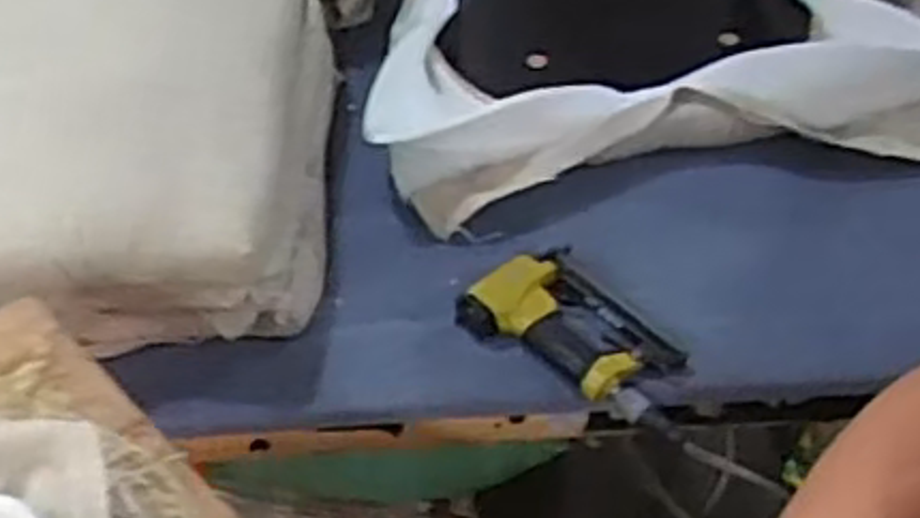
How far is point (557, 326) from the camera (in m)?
1.184
